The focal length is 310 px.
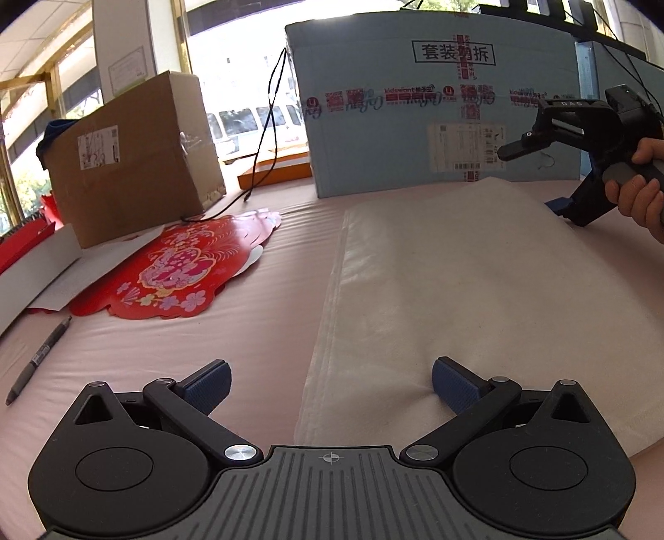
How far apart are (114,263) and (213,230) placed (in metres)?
0.155

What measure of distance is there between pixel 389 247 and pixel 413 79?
0.910 ft

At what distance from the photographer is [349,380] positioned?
15.9 cm

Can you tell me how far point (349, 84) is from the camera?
36.6 centimetres

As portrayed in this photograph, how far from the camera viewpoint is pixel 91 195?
0.496m

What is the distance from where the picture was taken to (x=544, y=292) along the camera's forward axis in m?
0.185

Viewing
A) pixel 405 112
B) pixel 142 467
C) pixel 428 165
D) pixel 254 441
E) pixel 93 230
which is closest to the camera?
pixel 142 467

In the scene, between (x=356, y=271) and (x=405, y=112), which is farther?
(x=405, y=112)

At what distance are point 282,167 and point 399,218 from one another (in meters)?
0.365

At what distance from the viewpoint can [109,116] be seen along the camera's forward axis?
41.3 centimetres

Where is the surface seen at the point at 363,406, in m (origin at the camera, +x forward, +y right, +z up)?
(0.143, 0.015, -0.059)

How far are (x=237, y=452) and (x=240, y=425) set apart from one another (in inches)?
3.62

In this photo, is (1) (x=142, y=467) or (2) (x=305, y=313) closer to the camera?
(1) (x=142, y=467)

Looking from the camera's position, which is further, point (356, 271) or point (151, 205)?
point (151, 205)

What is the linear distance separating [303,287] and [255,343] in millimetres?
68

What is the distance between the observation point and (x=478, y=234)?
0.882ft

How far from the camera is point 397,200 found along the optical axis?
0.384m

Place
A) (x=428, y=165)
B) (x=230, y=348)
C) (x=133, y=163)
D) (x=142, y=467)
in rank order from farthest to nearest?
1. (x=133, y=163)
2. (x=428, y=165)
3. (x=230, y=348)
4. (x=142, y=467)

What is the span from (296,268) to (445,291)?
133 mm

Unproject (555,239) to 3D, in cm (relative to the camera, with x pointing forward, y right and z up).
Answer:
(23.5, 21.1, 4.5)

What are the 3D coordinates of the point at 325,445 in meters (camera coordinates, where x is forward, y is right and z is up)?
(0.127, -0.004, -0.072)

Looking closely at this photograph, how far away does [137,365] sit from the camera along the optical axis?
0.192 m

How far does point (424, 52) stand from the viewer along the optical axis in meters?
0.333
